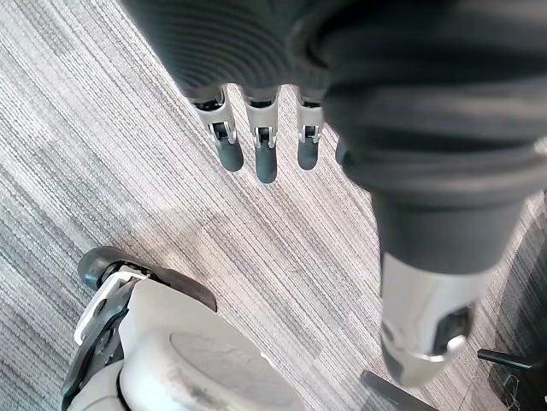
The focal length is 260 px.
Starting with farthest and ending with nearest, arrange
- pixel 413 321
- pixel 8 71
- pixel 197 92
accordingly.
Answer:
1. pixel 8 71
2. pixel 197 92
3. pixel 413 321

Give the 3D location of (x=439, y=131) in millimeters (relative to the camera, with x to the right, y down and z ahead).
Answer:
(28, -14, 45)

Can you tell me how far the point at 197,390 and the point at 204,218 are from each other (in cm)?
33.8

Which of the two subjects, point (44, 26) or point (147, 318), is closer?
point (147, 318)

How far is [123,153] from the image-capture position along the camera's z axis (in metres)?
0.39

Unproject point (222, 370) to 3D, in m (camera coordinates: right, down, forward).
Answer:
(-0.028, 0.074, 0.121)

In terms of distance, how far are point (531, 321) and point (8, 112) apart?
4.006ft

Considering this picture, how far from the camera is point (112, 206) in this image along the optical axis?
1.263ft

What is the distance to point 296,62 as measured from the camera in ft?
0.21

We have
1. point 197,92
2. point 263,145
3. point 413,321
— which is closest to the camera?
point 413,321

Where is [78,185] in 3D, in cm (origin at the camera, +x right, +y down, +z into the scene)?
(-29.5, -3.8, 37.5)

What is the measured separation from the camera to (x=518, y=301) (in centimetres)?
70.2

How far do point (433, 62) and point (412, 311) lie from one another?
0.05 m

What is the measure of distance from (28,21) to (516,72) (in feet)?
1.82

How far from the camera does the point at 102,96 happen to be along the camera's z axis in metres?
0.38

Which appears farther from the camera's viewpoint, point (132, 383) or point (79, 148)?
point (79, 148)

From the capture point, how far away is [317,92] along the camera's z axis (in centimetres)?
7.1

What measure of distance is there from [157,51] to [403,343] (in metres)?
0.10

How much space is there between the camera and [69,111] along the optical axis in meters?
0.37

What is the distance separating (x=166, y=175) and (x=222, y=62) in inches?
14.66

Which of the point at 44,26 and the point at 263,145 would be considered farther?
the point at 44,26

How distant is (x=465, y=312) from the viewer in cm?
6.1

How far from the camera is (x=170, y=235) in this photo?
40.4 centimetres
